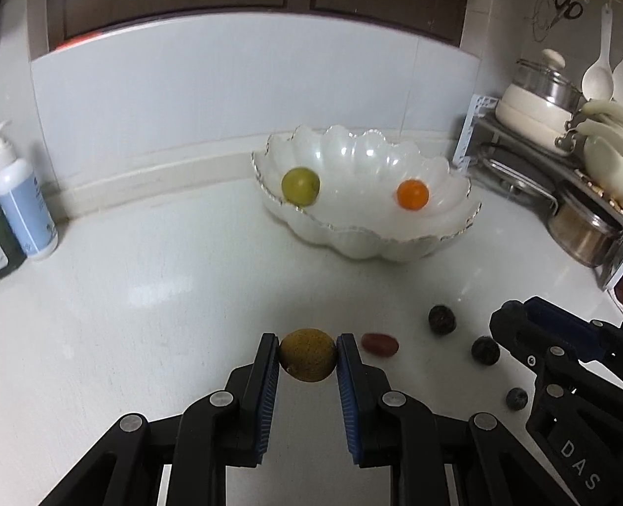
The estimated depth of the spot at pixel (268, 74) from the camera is 36.9 cm.
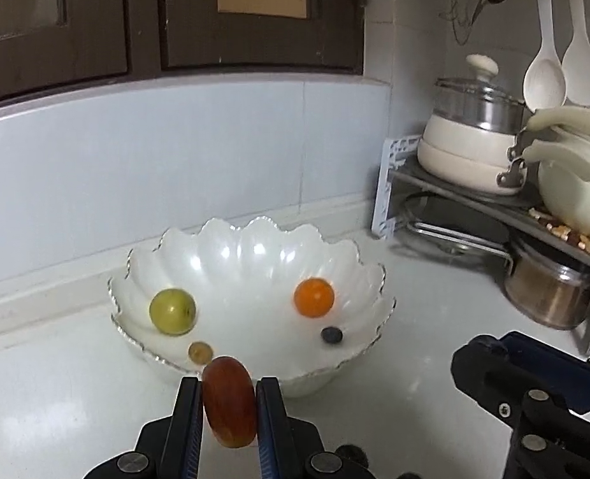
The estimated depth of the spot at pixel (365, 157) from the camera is 64.1 cm.
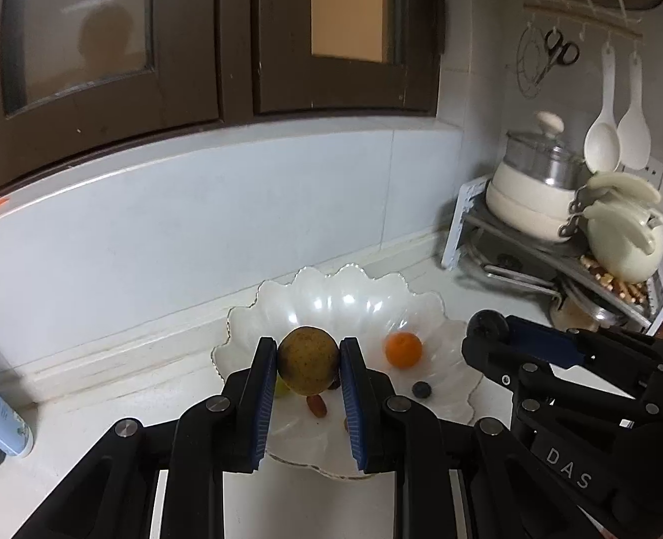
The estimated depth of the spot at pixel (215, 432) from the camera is 6.8 cm.
